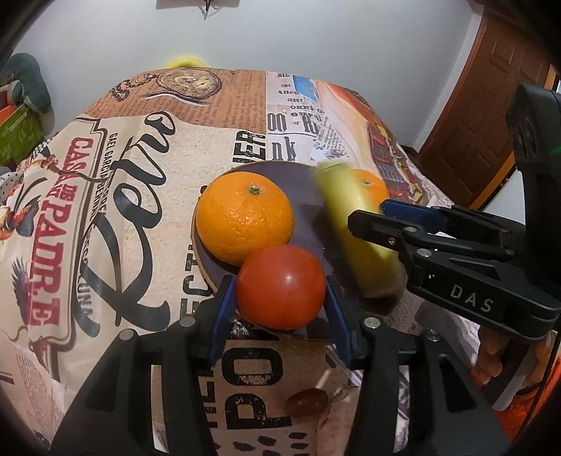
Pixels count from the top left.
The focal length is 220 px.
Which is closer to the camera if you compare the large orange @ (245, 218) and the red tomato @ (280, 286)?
The red tomato.
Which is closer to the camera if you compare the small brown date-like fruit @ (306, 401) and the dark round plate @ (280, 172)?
The small brown date-like fruit.
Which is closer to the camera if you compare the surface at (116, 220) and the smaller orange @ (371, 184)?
The surface at (116, 220).
